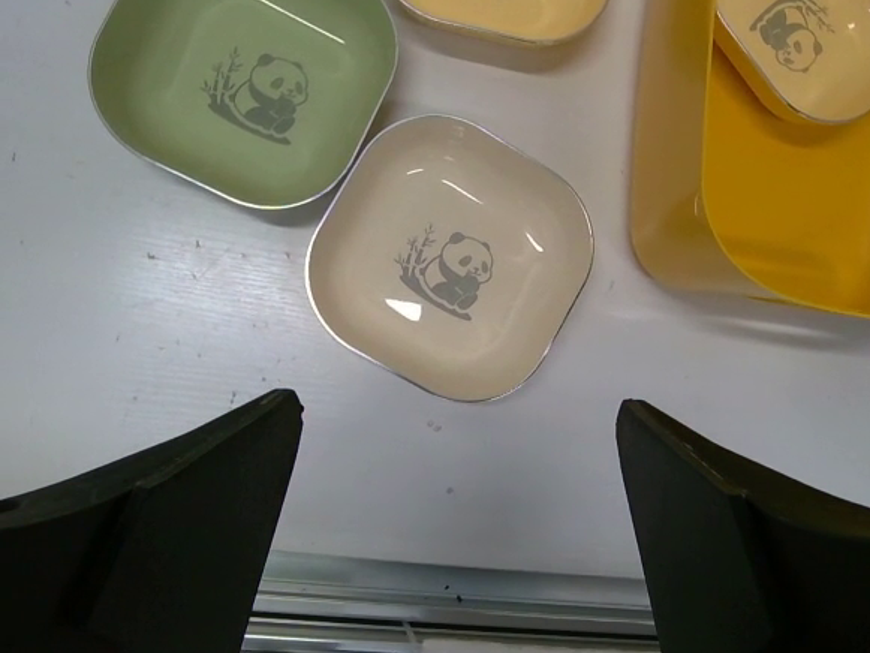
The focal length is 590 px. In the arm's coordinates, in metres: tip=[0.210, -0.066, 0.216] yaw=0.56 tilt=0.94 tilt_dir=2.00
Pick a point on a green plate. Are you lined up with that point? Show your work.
Green plate: pixel (243, 87)
Where the gripper would land if lowered vertically: (410, 385)
Offset right in the picture ≈ -0.099 m
Offset up in the picture ≈ 0.173 m
Picture right, in the arm's axes = (cos(yaw), sin(yaw)) = (cos(0.56), sin(0.56)) = (0.847, 0.531)
Picture up, in the arm's axes = (-sin(yaw), cos(yaw)) = (-0.531, 0.847)
Move = offset right × picture right + offset up × picture up = -0.099 × (0.847, 0.531) + 0.173 × (-0.531, 0.847) = (-0.176, 0.094) m
Goal = tip + move = (0.210, -0.066) + (-0.176, 0.094) = (0.034, 0.028) m
Length of the move = √((-0.176)² + 0.094²) = 0.200 m
Lined up (within 0.02 m)? 0.200 ≥ 0.02, so no
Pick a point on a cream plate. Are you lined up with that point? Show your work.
Cream plate: pixel (448, 256)
Where the gripper would land if lowered vertically: (410, 385)
Offset right in the picture ≈ 0.022 m
Offset up in the picture ≈ 0.078 m
Picture right, in the arm's axes = (cos(yaw), sin(yaw)) = (cos(0.56), sin(0.56)) = (0.847, 0.531)
Picture up, in the arm's axes = (-sin(yaw), cos(yaw)) = (-0.531, 0.847)
Move = offset right × picture right + offset up × picture up = 0.022 × (0.847, 0.531) + 0.078 × (-0.531, 0.847) = (-0.023, 0.078) m
Goal = tip + move = (0.210, -0.066) + (-0.023, 0.078) = (0.187, 0.012) m
Length of the move = √((-0.023)² + 0.078²) = 0.081 m
Lined up (within 0.02 m)? 0.081 ≥ 0.02, so no
